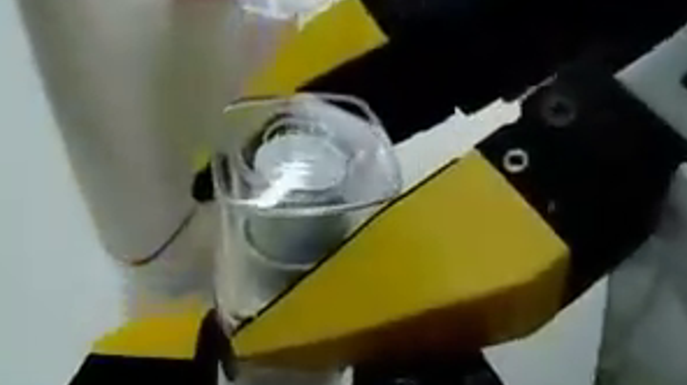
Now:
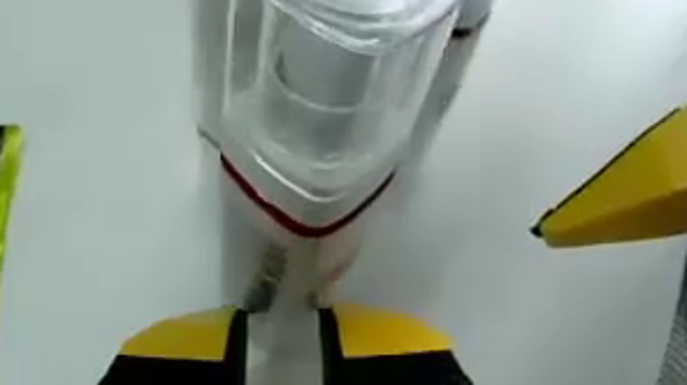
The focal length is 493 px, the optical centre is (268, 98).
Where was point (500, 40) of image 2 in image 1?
hidden
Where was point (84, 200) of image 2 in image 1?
[26, 316]
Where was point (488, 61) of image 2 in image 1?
hidden
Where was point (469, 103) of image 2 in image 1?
hidden
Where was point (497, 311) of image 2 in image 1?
hidden
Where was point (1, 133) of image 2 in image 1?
out of view
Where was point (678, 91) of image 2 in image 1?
hidden
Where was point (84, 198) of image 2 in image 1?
[26, 314]
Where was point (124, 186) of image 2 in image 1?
[57, 300]
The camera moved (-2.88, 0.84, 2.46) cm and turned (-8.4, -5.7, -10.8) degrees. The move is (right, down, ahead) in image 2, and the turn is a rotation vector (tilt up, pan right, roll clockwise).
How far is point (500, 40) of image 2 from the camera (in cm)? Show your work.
Same point in image 1: hidden, so can't triangulate
Estimated depth ~ 26.9 cm
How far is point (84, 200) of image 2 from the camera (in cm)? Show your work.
Same point in image 1: (26, 316)
Lens distortion: too large to triangulate
Estimated depth ~ 17.1 cm
